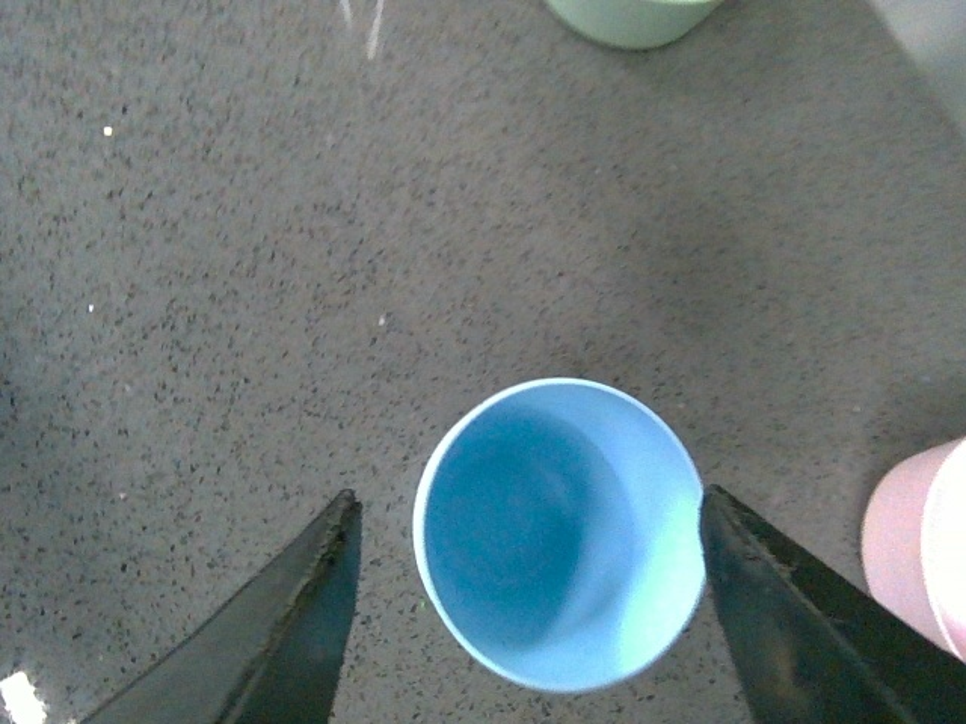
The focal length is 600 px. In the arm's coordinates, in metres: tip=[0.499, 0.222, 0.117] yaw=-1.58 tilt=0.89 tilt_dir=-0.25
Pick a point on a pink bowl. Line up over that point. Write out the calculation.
Pink bowl: pixel (913, 528)
Going straight down, the gripper lands at: (398, 541)
Gap right in the picture ≈ 0.199 m
Gap up in the picture ≈ 0.007 m
Picture right, in the arm's axes = (cos(yaw), sin(yaw)) = (cos(-1.58), sin(-1.58)) = (-0.009, -1.000)
Picture up, in the arm's axes = (-sin(yaw), cos(yaw)) = (1.000, -0.009)
Move = gap right * picture right + gap up * picture up = 0.199 * (-0.009, -1.000) + 0.007 * (1.000, -0.009) = (0.005, -0.199) m
Target = tip + move = (0.499, 0.222) + (0.005, -0.199) = (0.504, 0.023) m
Length of the move = sqrt(0.005^2 + (-0.199)^2) = 0.199 m
Lined up already (within 0.02 m)? 0.199 >= 0.02, so no
